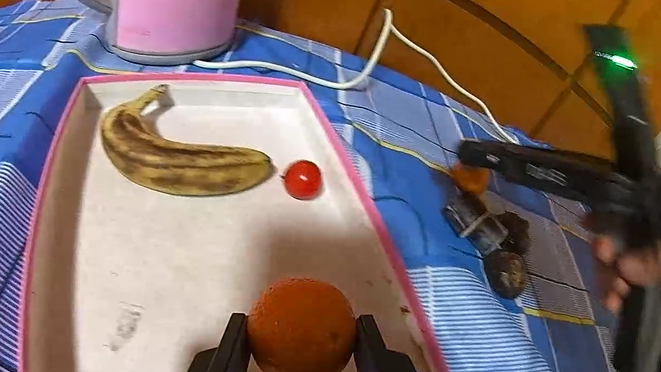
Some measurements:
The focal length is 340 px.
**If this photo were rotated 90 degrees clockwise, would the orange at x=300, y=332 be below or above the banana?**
below

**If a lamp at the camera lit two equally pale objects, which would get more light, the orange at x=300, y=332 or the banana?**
the orange

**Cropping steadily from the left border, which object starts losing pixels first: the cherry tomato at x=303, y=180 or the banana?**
the banana

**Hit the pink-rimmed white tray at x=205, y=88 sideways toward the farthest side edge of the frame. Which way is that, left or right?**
right

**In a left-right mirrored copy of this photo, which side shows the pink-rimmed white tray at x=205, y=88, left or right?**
right

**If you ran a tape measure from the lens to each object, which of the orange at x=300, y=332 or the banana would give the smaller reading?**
the orange

